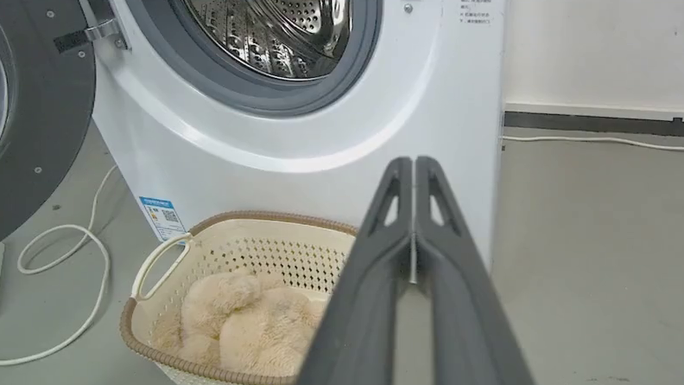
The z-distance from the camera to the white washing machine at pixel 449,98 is 44.9cm.
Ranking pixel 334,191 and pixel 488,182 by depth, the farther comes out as pixel 334,191.
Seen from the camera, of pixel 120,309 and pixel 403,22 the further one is pixel 120,309.
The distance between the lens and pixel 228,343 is 58.8cm.
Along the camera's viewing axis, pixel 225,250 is 71.8cm out.
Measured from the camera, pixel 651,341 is 57.2cm away.
